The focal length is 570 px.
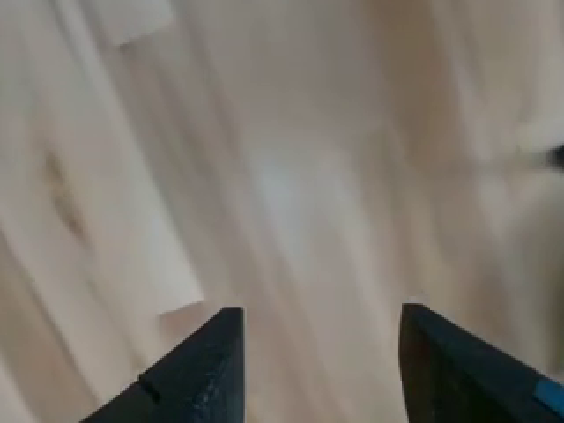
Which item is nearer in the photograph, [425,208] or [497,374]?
[497,374]

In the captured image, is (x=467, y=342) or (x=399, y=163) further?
(x=399, y=163)

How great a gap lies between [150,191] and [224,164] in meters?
0.043

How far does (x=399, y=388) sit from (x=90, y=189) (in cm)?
21.4

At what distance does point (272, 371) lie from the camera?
340mm

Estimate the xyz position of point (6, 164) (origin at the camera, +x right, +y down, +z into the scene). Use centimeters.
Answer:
(-15.0, -2.5, 30.8)

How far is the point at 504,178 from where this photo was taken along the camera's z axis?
0.309m

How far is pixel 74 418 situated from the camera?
0.350 meters

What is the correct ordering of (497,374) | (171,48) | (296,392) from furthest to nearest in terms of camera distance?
(296,392)
(171,48)
(497,374)

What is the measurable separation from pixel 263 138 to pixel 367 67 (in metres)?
0.064

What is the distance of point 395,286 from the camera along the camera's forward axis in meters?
0.325

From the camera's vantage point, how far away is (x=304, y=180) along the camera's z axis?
1.016ft

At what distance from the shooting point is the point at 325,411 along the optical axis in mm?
347

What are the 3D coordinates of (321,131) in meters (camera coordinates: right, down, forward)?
(0.021, -0.042, 0.303)

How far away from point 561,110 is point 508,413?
0.892 feet

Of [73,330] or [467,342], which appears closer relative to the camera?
[467,342]

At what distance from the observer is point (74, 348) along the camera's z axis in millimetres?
337

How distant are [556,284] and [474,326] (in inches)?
1.99

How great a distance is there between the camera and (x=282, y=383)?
0.342m

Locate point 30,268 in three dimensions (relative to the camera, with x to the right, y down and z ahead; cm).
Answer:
(-14.4, 3.3, 32.4)

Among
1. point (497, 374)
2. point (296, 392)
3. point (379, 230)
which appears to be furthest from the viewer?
point (296, 392)

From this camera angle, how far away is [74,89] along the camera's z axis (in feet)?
0.978

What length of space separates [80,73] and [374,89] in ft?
0.498
